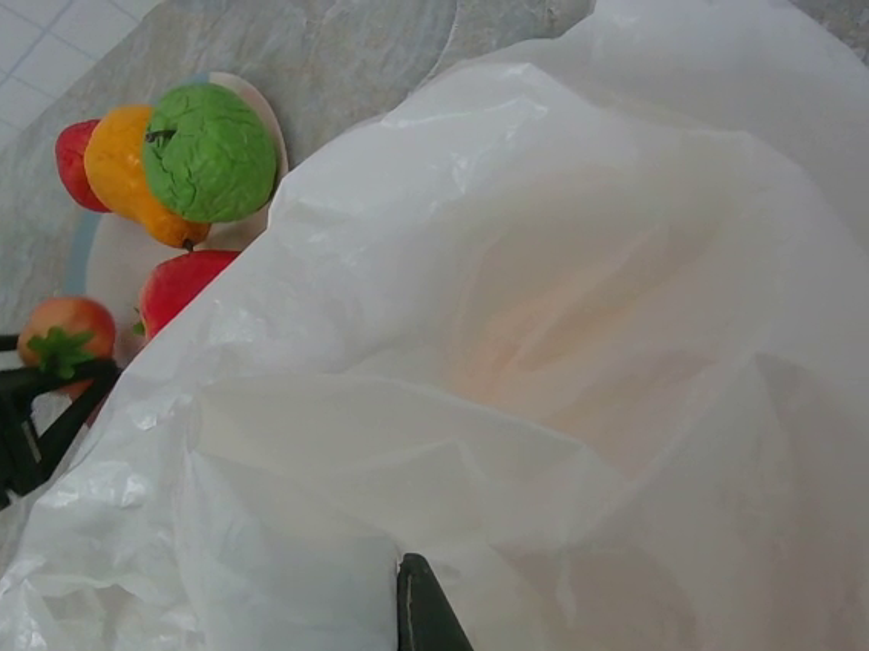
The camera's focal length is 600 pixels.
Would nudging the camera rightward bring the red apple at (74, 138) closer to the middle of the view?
no
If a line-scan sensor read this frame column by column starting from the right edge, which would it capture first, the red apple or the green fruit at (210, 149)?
the green fruit
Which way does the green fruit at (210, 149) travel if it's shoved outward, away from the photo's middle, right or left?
left
